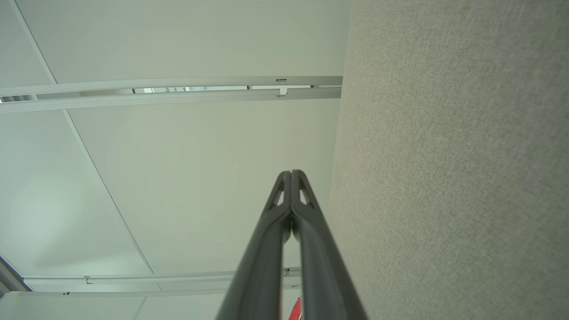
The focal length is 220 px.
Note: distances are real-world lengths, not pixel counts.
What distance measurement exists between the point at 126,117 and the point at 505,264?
969mm

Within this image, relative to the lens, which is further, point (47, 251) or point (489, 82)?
point (47, 251)

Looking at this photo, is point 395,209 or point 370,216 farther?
point 370,216

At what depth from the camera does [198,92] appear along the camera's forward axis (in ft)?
2.436

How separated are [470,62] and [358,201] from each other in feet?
0.813

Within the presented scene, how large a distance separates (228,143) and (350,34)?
581mm

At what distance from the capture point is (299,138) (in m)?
0.851

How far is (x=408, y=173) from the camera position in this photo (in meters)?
0.223

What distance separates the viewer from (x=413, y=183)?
21.6cm

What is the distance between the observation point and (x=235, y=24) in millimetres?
656

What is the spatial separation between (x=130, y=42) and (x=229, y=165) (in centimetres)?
51.7

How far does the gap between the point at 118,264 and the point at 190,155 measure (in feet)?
2.562

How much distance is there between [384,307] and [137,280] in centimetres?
131.1

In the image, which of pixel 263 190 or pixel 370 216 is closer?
pixel 370 216

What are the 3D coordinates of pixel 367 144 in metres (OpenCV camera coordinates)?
(0.120, -0.021, 0.313)

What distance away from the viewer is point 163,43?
670 mm

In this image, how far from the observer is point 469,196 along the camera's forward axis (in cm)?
15.8

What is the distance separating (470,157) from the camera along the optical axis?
155 mm

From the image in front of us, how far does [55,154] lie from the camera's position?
80.0 cm

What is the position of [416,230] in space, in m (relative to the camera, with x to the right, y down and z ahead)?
(0.132, 0.071, 0.215)

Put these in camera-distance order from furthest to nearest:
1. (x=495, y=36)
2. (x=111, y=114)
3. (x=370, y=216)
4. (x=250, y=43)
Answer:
(x=111, y=114), (x=250, y=43), (x=370, y=216), (x=495, y=36)

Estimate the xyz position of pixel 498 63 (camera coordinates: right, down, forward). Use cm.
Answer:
(13.4, -5.9, 13.1)

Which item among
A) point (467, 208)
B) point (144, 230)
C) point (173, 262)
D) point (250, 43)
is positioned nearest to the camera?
point (467, 208)
